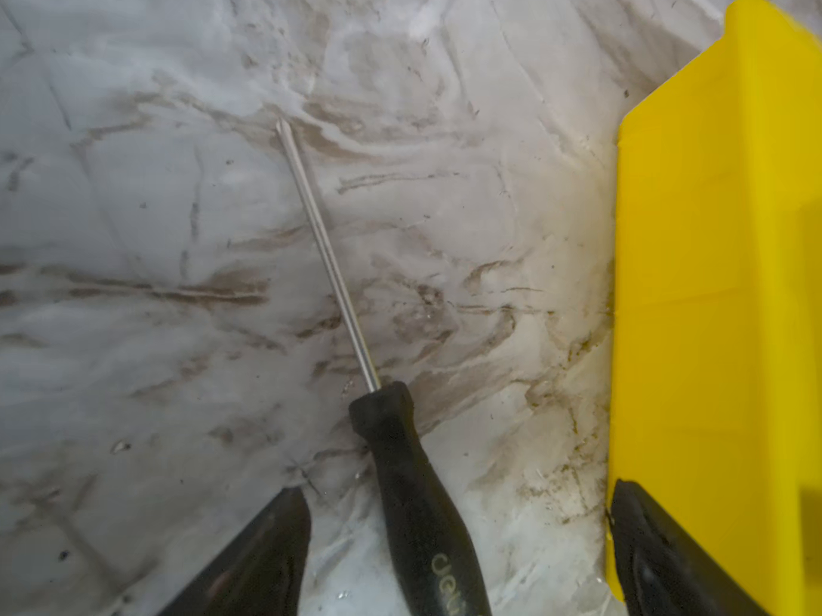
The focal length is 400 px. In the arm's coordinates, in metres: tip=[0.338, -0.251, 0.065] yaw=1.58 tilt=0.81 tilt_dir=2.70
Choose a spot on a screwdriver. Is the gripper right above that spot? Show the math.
Screwdriver: pixel (390, 423)
Going straight down, the gripper lands at: (414, 470)
Error right in the image ≈ -0.007 m
Error up in the image ≈ 0.012 m
Image right, in the arm's axes = (cos(yaw), sin(yaw)) = (cos(1.58), sin(1.58)) = (-0.009, 1.000)
Image up, in the arm's axes = (-sin(yaw), cos(yaw)) = (-1.000, -0.009)
Move = error right * image right + error up * image up = -0.007 * (-0.009, 1.000) + 0.012 * (-1.000, -0.009) = (-0.012, -0.007) m
New position = tip + move = (0.338, -0.251) + (-0.012, -0.007) = (0.326, -0.258) m
Length of the move = sqrt((-0.012)^2 + (-0.007)^2) = 0.014 m
Lined up (within 0.02 m)? 0.014 < 0.02, so yes
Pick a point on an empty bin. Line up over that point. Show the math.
Empty bin: pixel (704, 277)
Going straight down, the gripper lands at: (414, 470)
Error right in the image ≈ 0.098 m
Error up in the image ≈ 0.059 m
Image right, in the arm's axes = (cos(yaw), sin(yaw)) = (cos(1.58), sin(1.58)) = (-0.009, 1.000)
Image up, in the arm's axes = (-sin(yaw), cos(yaw)) = (-1.000, -0.009)
Move = error right * image right + error up * image up = 0.098 * (-0.009, 1.000) + 0.059 * (-1.000, -0.009) = (-0.060, 0.097) m
New position = tip + move = (0.338, -0.251) + (-0.060, 0.097) = (0.278, -0.154) m
Length of the move = sqrt((-0.060)^2 + 0.097^2) = 0.114 m
Lined up before the move (within 0.02 m)? 0.114 >= 0.02, so no
